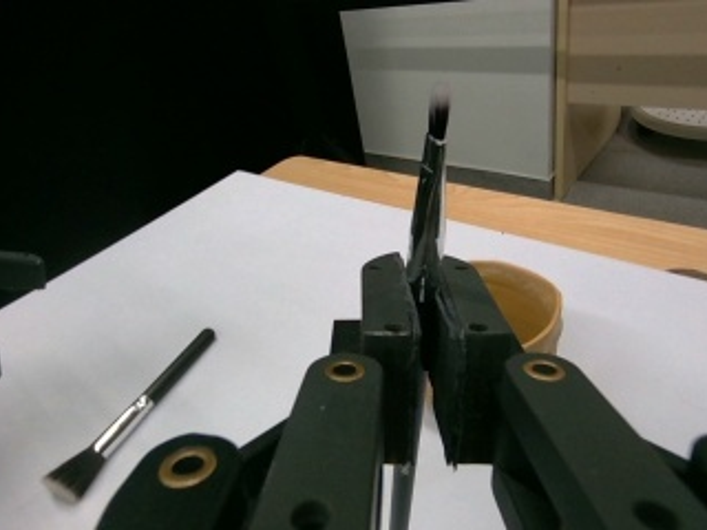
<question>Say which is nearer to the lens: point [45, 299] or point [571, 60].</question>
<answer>point [45, 299]</answer>
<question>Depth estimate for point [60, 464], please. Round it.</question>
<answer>roughly 12 inches</answer>
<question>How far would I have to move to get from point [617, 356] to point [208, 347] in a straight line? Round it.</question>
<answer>roughly 12 inches</answer>
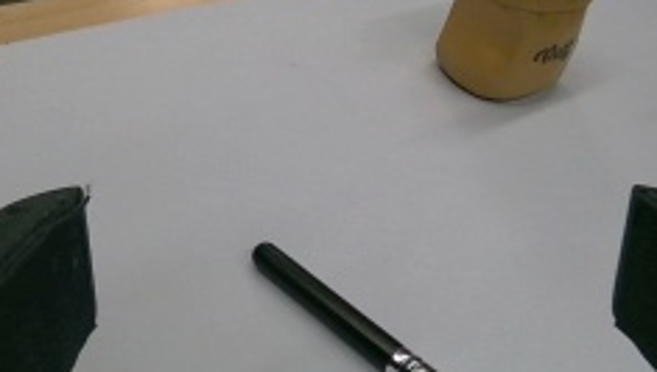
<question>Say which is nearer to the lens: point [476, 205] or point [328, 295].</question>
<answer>point [328, 295]</answer>
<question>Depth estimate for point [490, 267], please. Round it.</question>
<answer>roughly 11 inches</answer>
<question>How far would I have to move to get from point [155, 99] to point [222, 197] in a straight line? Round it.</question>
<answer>roughly 4 inches</answer>
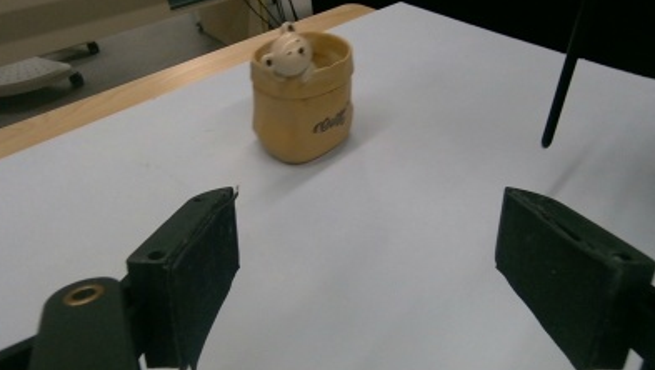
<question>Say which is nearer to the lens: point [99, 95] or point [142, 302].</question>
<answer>point [142, 302]</answer>
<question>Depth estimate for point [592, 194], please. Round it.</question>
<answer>roughly 10 inches</answer>
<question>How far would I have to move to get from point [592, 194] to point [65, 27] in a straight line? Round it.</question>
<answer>roughly 58 inches</answer>
